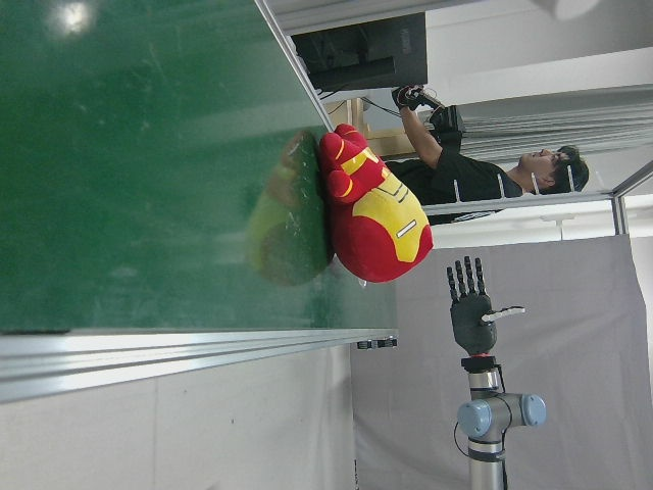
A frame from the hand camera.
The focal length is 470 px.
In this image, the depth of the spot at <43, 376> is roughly 149 mm.
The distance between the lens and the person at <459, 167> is 1858 mm.
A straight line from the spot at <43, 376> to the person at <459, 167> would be 1847 mm long.
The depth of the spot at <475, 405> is 1101 mm.
